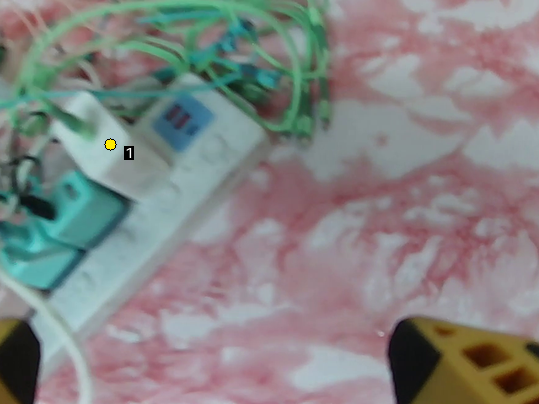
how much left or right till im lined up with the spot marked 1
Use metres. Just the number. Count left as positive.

+0.057

